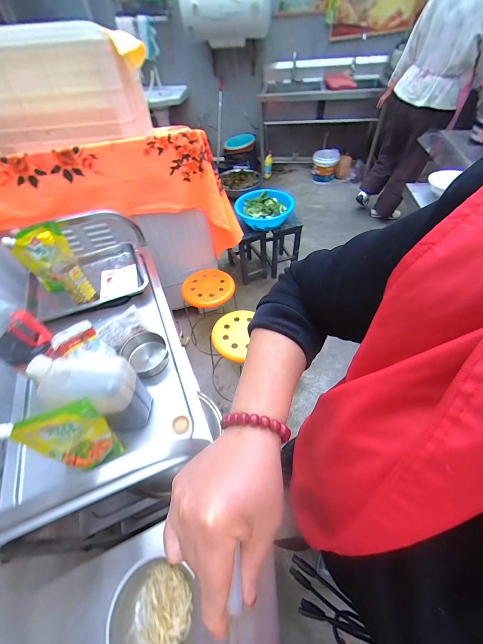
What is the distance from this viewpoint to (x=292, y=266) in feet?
1.083

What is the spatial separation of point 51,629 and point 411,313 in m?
0.803

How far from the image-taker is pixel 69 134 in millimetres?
1016

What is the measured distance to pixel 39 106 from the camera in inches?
38.37

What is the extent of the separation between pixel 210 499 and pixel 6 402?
0.801m

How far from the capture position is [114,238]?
1162 millimetres

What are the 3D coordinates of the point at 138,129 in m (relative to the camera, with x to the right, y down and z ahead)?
(-0.432, -0.809, 1.082)

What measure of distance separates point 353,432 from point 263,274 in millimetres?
1716

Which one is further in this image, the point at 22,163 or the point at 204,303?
the point at 204,303

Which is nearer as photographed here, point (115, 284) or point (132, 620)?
point (132, 620)

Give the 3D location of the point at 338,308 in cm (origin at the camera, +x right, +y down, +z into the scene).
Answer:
(11.5, -1.6, 30.6)

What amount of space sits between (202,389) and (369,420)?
1.259 meters

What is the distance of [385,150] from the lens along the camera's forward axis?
200.0 centimetres

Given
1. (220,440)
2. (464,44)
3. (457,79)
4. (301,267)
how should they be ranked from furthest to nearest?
(457,79) > (464,44) > (301,267) > (220,440)

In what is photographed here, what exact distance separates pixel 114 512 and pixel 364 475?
832mm

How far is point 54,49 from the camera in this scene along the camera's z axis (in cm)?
86.8

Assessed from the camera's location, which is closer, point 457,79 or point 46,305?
point 46,305

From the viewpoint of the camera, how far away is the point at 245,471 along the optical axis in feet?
0.642

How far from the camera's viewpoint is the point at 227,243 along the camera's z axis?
1.319 metres

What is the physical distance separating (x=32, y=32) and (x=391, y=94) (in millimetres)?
2309

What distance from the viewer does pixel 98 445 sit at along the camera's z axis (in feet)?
1.729

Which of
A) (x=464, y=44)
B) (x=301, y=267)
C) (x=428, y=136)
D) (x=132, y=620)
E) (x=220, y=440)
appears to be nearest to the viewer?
(x=220, y=440)

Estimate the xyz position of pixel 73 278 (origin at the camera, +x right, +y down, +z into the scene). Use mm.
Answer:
(-510, -132, 783)
